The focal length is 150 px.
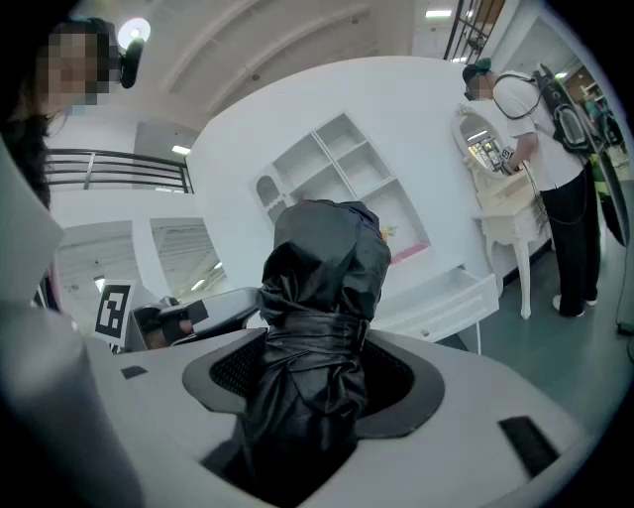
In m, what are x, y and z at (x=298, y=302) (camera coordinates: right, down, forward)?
(-0.011, 0.031, 0.093)

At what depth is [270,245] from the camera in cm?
151.2

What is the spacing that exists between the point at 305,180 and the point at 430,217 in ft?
3.29

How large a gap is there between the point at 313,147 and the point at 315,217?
136.6cm

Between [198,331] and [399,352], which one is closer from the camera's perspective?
[399,352]

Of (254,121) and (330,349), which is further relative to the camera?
(254,121)

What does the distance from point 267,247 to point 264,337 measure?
1514 mm

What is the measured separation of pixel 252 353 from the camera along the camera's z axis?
83 mm

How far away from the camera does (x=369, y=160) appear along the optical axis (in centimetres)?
105.7

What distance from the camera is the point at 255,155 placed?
1.40 m

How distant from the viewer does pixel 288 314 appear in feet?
0.30

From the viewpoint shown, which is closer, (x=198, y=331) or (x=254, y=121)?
(x=198, y=331)

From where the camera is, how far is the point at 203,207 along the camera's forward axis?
1839 mm

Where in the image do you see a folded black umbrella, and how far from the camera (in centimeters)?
(322, 326), 8.5 centimeters

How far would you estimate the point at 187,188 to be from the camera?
6.378 feet

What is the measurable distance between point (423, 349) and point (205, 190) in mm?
2556

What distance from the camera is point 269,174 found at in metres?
1.11

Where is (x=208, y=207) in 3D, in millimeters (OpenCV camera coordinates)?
(-1506, -646, 1795)
